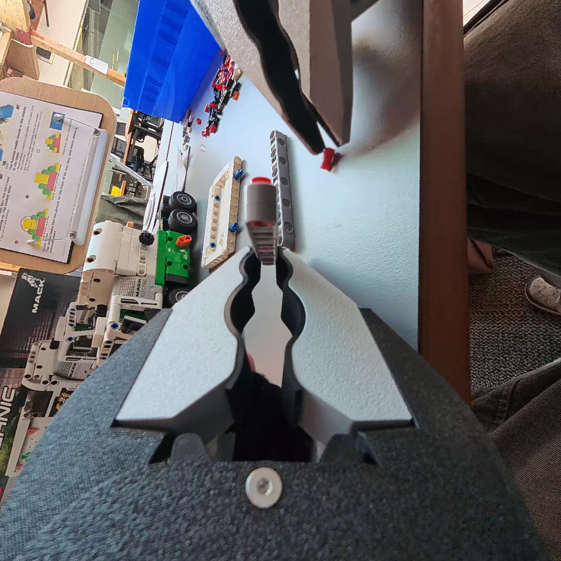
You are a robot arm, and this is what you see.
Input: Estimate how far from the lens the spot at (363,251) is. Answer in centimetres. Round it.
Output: 12
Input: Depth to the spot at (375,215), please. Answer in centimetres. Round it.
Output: 12
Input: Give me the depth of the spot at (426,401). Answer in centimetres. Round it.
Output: 7
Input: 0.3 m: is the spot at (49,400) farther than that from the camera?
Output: Yes
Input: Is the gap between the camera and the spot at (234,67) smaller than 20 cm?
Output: No
